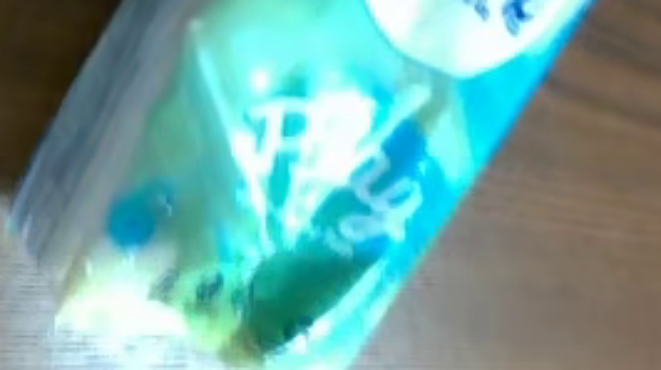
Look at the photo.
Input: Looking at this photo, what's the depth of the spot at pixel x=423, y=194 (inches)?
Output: Approximately 4.2 in
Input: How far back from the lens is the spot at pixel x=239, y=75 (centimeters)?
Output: Approximately 8.9 cm
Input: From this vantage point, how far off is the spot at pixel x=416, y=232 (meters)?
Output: Approximately 0.109 m
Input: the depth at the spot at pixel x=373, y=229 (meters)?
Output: Approximately 0.105 m
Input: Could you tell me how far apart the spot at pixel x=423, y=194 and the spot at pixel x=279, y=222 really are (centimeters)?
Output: Approximately 2.0 cm
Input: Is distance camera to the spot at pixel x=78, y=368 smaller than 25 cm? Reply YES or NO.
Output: YES
